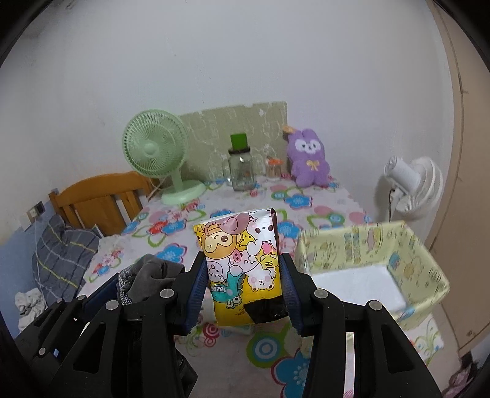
1. Of the two sideways gaps around the yellow-green paper-wrapped box @ (x=390, y=243), is the gap to the left border the smaller one?
Options: no | yes
no
2. Would the NumPy slice img[:, :img.shape[1] // 2] include the green desk fan @ (x=155, y=144)?
Options: no | yes
yes
3. Mirror the photo across its vertical centre line. From the green desk fan @ (x=155, y=144), which way is the small bottle @ (x=240, y=159) now, right or left?
Options: right | left
left
